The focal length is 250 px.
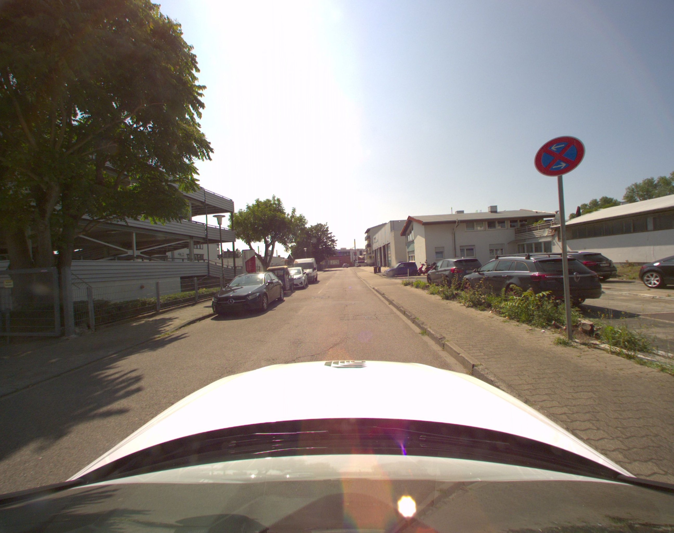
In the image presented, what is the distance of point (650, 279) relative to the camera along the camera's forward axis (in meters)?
9.52

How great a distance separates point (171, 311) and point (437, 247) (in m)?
24.4

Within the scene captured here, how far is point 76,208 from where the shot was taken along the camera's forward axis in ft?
27.6

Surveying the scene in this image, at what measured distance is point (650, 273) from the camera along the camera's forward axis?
956 centimetres

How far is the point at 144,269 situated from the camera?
618 inches

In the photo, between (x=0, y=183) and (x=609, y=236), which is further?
(x=609, y=236)

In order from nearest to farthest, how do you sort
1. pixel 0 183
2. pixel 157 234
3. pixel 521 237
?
pixel 0 183 → pixel 157 234 → pixel 521 237

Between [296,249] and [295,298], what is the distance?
2184 inches

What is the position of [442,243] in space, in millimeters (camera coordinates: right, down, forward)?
(10815, -2286, 27026)

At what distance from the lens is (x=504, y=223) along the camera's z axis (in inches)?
1080

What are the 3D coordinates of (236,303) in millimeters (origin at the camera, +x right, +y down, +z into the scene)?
(-3535, 1287, 8488)

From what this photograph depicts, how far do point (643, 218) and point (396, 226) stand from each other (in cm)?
3233

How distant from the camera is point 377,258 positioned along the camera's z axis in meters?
69.0

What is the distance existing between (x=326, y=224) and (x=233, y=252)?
44036 mm

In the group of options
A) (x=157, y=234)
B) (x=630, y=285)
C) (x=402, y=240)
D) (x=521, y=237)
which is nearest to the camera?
(x=630, y=285)

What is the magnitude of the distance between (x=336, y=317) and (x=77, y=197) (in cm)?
913

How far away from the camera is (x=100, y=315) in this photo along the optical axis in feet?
25.0

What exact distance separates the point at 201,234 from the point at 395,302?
60.3 ft

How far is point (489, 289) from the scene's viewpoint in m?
7.15

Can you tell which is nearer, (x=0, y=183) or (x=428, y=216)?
(x=0, y=183)

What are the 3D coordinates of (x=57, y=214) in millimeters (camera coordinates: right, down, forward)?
(-8597, -1515, 7632)

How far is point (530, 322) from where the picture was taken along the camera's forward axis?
5.06m

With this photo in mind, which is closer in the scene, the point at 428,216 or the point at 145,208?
the point at 145,208
